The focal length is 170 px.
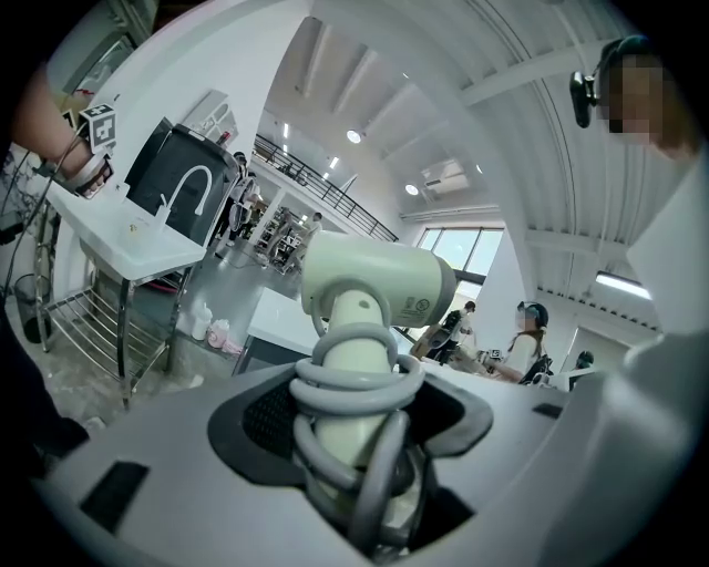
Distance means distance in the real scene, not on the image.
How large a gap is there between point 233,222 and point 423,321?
2816 mm

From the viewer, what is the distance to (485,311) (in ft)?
10.206

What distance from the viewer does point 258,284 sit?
2129 mm

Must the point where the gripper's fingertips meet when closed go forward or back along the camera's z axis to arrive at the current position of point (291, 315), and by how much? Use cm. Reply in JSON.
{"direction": "forward", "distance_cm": 55.2}

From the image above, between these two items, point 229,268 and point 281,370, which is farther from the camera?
point 229,268

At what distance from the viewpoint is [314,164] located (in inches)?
201.32

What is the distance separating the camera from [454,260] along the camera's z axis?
4.691m

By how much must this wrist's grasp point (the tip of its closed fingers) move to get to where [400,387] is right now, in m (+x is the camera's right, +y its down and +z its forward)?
(0.015, -0.002, -0.039)

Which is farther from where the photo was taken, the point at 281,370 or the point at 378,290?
the point at 378,290

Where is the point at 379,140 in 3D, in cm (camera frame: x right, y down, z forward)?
(85.7, -460.9, 444.9)

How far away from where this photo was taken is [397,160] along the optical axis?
4835 millimetres

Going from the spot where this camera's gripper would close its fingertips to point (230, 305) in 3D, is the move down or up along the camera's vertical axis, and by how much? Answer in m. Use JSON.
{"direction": "down", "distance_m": 0.153}

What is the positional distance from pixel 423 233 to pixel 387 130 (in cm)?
380.9

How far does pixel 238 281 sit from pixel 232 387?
2.140 metres

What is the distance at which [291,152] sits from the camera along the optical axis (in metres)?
4.725

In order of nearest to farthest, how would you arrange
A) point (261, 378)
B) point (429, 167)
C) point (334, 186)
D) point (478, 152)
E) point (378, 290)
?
point (261, 378)
point (378, 290)
point (478, 152)
point (429, 167)
point (334, 186)

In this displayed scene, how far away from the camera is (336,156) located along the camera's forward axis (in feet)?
16.490

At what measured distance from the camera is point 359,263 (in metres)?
0.122

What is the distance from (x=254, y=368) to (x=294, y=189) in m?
5.601

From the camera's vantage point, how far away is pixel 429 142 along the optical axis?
12.007ft

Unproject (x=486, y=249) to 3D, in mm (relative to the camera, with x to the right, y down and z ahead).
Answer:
(3754, -883, 3911)

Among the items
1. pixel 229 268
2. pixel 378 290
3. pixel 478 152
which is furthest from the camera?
pixel 478 152

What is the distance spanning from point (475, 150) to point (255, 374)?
5243 millimetres

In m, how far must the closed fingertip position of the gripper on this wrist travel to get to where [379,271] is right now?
0.063

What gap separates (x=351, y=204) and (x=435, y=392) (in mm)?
6448

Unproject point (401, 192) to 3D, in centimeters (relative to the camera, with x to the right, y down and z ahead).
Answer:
(192.4, -354.6, 603.7)

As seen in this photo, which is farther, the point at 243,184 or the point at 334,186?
the point at 334,186
